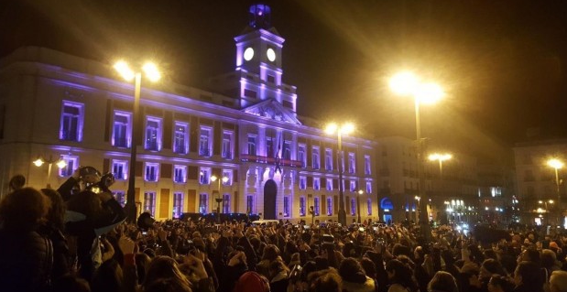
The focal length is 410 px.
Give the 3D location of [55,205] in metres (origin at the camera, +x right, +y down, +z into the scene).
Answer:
(-2.32, 0.61, 4.15)

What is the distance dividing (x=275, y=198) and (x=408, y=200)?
28.5m

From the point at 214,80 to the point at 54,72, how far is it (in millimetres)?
21423

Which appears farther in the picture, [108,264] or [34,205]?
[108,264]

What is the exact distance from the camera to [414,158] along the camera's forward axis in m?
74.7

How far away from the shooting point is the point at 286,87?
184 ft

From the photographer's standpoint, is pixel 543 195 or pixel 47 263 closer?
pixel 47 263

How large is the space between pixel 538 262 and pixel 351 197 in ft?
189

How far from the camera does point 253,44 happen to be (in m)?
53.3

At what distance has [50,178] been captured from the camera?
3227 cm

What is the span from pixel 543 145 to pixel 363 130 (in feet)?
87.5

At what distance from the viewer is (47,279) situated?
3.53m

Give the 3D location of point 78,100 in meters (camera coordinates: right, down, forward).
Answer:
(-17.58, -3.92, 34.89)

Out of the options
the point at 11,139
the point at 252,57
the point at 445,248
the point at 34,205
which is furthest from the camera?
the point at 252,57

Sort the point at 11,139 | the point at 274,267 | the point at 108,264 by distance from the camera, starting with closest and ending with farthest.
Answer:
1. the point at 108,264
2. the point at 274,267
3. the point at 11,139

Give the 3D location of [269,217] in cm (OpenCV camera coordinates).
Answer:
(-170, 885, 5045)

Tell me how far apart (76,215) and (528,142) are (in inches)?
2727

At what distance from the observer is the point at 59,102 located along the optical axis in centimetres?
3383

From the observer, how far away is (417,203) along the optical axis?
63831 mm

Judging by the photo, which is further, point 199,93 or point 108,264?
point 199,93

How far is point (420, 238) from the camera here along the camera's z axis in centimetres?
1308

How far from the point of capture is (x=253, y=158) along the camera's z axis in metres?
48.0

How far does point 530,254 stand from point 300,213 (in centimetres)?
4850
